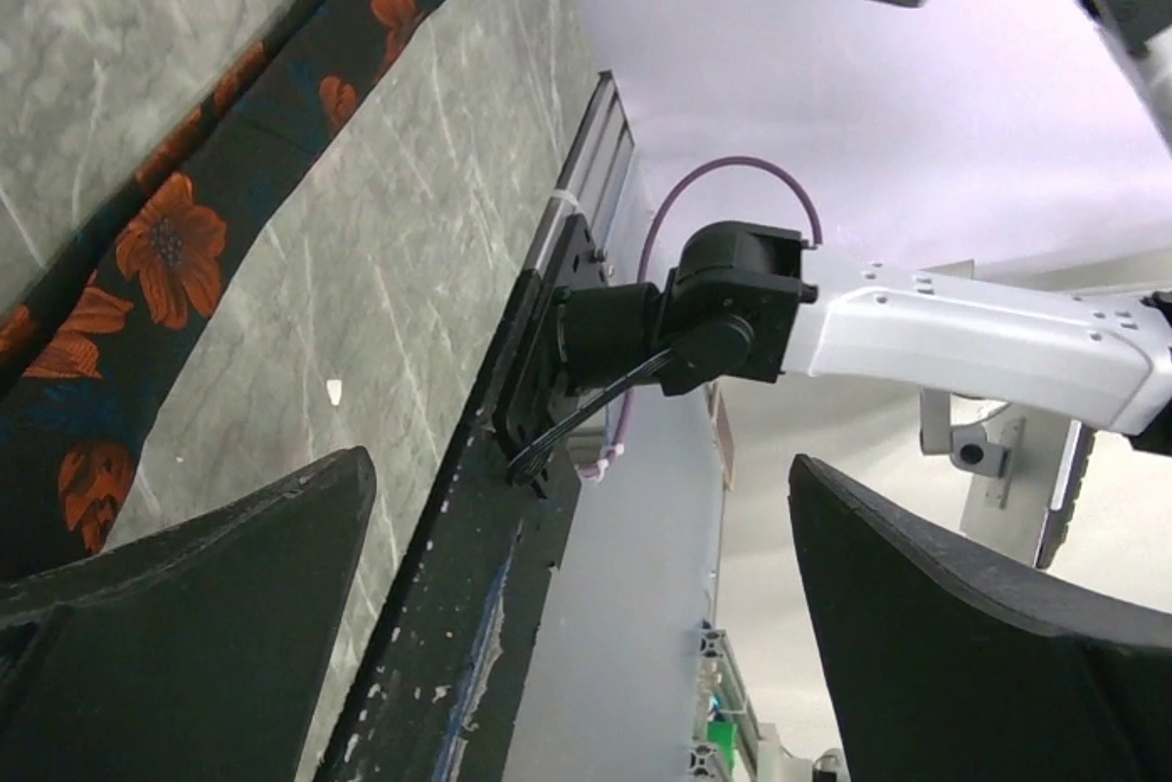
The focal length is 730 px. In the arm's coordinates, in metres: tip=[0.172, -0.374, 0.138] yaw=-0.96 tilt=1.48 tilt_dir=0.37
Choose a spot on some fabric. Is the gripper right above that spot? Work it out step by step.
Fabric: pixel (22, 436)
Spot straight below the gripper: (132, 511)
Gap right in the picture ≈ -0.049 m
Gap up in the picture ≈ 0.000 m
Picture right, in the arm's axes = (cos(yaw), sin(yaw)) = (cos(-0.96), sin(-0.96)) = (0.574, -0.819)
Picture up, in the arm's axes = (-sin(yaw), cos(yaw)) = (0.819, 0.574)
Move = gap right · picture right + gap up · picture up = -0.049 · (0.574, -0.819) + 0.000 · (0.819, 0.574) = (-0.028, 0.040) m
New position = tip + move = (0.172, -0.374) + (-0.028, 0.040) = (0.144, -0.334) m
Length of the move = √((-0.028)² + 0.040²) = 0.049 m
Lined up (within 0.02 m)? 0.049 ≥ 0.02, so no
